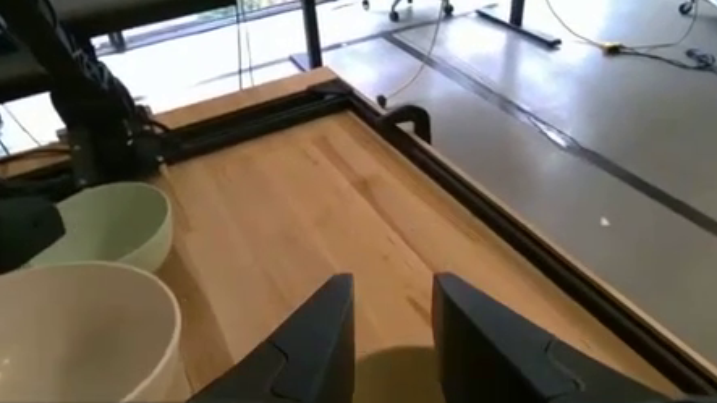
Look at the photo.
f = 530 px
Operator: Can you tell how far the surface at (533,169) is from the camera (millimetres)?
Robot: 2237 millimetres
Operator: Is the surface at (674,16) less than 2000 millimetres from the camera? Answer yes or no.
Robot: no
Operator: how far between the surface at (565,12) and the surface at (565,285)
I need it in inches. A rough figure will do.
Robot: 141 inches
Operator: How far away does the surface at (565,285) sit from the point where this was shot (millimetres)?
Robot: 537 millimetres
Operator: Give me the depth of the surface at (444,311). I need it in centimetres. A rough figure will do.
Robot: 9 centimetres
